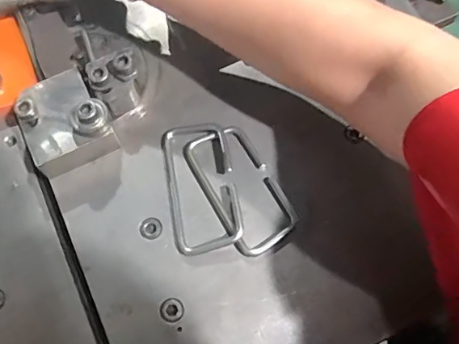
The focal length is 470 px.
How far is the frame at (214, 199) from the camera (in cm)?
36.6
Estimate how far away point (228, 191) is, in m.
0.362
